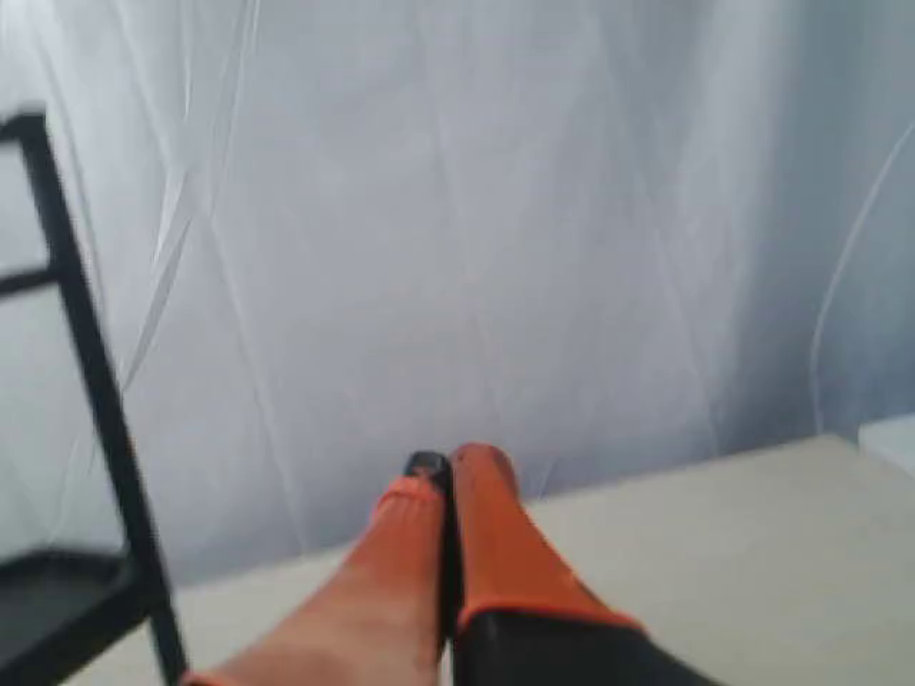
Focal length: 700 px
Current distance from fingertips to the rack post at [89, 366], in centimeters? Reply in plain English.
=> The distance from the fingertips to the rack post at [89, 366] is 26.5 cm.
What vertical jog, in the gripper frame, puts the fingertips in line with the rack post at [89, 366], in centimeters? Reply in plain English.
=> The TCP, moving up or down in the end effector's frame to center on the rack post at [89, 366], needs to go 6.4 cm down.
